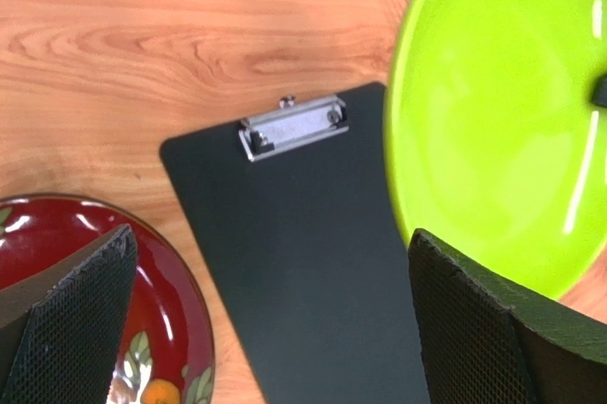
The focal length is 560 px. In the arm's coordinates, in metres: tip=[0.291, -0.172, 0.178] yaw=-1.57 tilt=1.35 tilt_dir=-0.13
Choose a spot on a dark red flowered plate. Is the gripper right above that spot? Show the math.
Dark red flowered plate: at (16, 233)
Going straight down, the gripper lands at: (97, 327)
Offset right in the image ≈ -0.048 m
Offset up in the image ≈ 0.037 m
Image right, in the arm's axes = (cos(yaw), sin(yaw)) = (cos(-1.57), sin(-1.57)) = (0.001, -1.000)
Image up, in the arm's axes = (-sin(yaw), cos(yaw)) = (1.000, 0.001)
Move = offset right × image right + offset up × image up = -0.048 × (0.001, -1.000) + 0.037 × (1.000, 0.001) = (0.037, 0.048) m
Goal = tip + move = (0.291, -0.172) + (0.037, 0.048) = (0.328, -0.124) m
Distance to move = √(0.037² + 0.048²) = 0.061 m
Lined up (within 0.02 m)? 0.061 ≥ 0.02, so no
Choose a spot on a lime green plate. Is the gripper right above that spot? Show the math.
Lime green plate: at (514, 159)
Going straight down, the gripper lands at: (97, 327)
Offset right in the image ≈ 0.113 m
Offset up in the image ≈ 0.054 m
Image right, in the arm's axes = (cos(yaw), sin(yaw)) = (cos(-1.57), sin(-1.57)) = (0.001, -1.000)
Image up, in the arm's axes = (-sin(yaw), cos(yaw)) = (1.000, 0.001)
Move = offset right × image right + offset up × image up = 0.113 × (0.001, -1.000) + 0.054 × (1.000, 0.001) = (0.054, -0.113) m
Goal = tip + move = (0.291, -0.172) + (0.054, -0.113) = (0.345, -0.285) m
Distance to move = √(0.054² + (-0.113)²) = 0.125 m
Lined up (within 0.02 m)? 0.125 ≥ 0.02, so no
